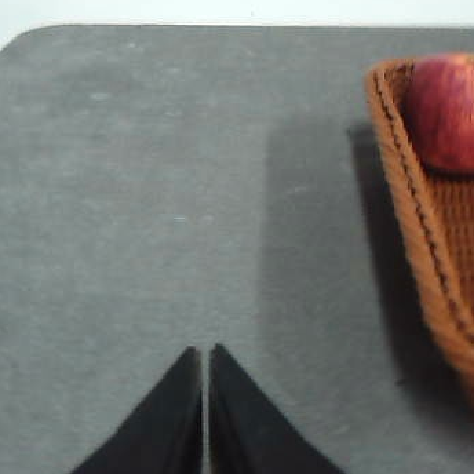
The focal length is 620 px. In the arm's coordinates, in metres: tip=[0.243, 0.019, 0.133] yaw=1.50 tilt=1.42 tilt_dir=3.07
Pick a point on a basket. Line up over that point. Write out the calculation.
Basket: pixel (470, 339)
Going straight down, the gripper lands: below the image
Offset right in the image ≈ 0.086 m
Offset up in the image ≈ 0.067 m
Image right, in the arm's axes = (cos(yaw), sin(yaw)) = (cos(1.50), sin(1.50)) = (0.071, 0.997)
Image up, in the arm's axes = (-sin(yaw), cos(yaw)) = (-0.997, 0.071)
Move = offset right * image right + offset up * image up = 0.086 * (0.071, 0.997) + 0.067 * (-0.997, 0.071) = (-0.061, 0.090) m
Target = tip + move = (0.243, 0.019) + (-0.061, 0.090) = (0.182, 0.109) m
Distance to move = sqrt((-0.061)^2 + 0.090^2) = 0.109 m
Lined up already (within 0.02 m)? 0.109 >= 0.02, so no
